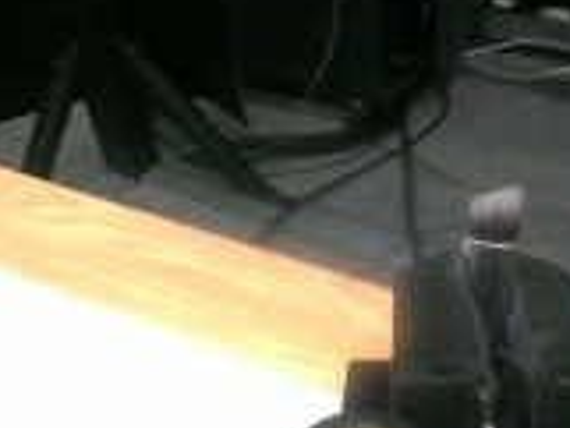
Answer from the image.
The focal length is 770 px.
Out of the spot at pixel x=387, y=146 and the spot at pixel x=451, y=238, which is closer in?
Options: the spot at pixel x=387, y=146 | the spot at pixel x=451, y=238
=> the spot at pixel x=451, y=238
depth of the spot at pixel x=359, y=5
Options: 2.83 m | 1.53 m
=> 1.53 m
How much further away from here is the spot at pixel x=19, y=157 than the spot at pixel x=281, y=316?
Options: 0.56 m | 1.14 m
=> 1.14 m
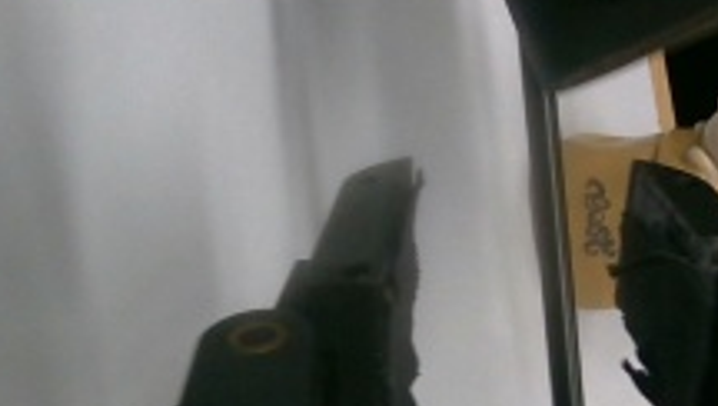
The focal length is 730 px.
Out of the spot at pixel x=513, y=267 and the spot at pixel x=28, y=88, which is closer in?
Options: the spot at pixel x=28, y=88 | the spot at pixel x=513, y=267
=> the spot at pixel x=28, y=88
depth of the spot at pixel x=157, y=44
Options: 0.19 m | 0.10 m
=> 0.19 m
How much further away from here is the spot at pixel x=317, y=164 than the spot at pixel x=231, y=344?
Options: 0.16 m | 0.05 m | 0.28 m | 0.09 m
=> 0.16 m
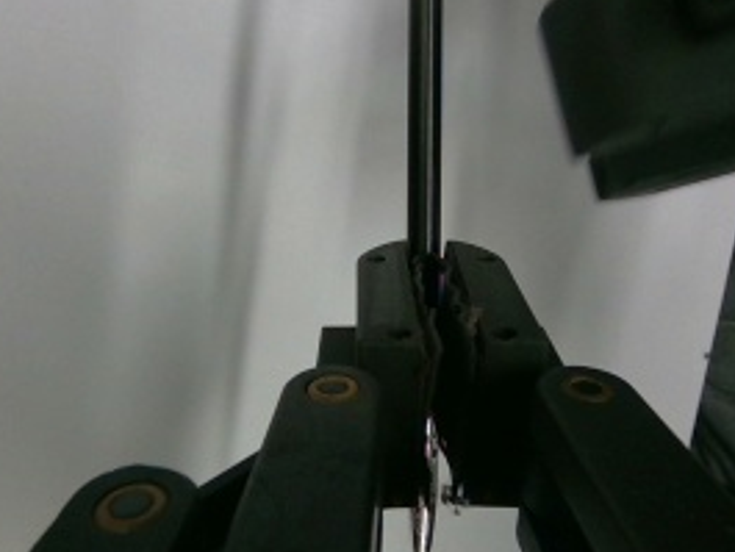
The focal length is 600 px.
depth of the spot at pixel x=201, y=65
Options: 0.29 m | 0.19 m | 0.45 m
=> 0.19 m
